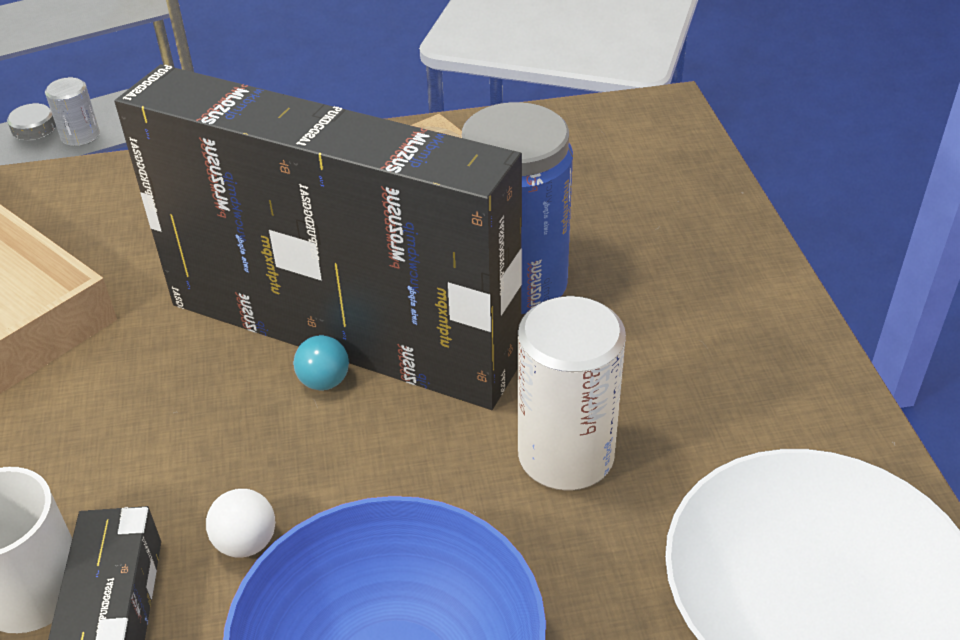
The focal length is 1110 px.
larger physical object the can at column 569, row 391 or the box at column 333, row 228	the box
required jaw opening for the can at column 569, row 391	2.5 inches
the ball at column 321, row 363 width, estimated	1.5 inches
